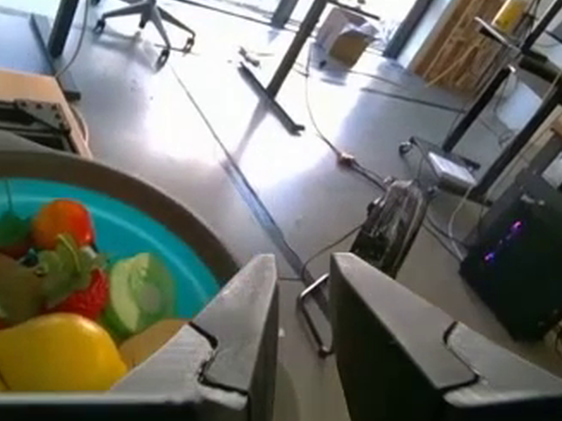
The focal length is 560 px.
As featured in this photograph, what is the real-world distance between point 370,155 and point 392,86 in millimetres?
1836

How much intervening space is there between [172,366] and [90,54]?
3.105m

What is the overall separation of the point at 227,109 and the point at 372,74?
2.458m

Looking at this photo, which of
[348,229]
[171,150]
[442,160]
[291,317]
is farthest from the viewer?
[442,160]

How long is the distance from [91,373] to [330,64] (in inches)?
190.37

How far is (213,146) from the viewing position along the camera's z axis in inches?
107.90

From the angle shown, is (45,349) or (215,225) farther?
(215,225)

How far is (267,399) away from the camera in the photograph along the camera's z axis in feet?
0.273

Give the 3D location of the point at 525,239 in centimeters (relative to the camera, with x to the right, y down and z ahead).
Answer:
(118.9, 13.9, 277.0)

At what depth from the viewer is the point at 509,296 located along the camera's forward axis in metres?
2.783

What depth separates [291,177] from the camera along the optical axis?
113.48 inches

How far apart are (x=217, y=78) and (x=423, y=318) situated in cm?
350.0

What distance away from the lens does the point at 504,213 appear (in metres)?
2.898

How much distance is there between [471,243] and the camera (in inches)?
119.30

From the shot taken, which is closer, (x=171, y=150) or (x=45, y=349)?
(x=45, y=349)

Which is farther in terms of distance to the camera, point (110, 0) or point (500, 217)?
point (110, 0)

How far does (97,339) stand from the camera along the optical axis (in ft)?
0.814

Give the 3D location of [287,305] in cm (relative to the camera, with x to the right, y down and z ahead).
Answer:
(2.3, 34.5, 207.5)

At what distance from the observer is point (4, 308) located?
256 millimetres

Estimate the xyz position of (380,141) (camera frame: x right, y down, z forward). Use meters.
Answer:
(0.697, -0.488, 3.923)

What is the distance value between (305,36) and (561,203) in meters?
1.677

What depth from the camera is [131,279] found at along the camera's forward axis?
1.000ft

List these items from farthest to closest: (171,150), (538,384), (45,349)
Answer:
(171,150), (45,349), (538,384)
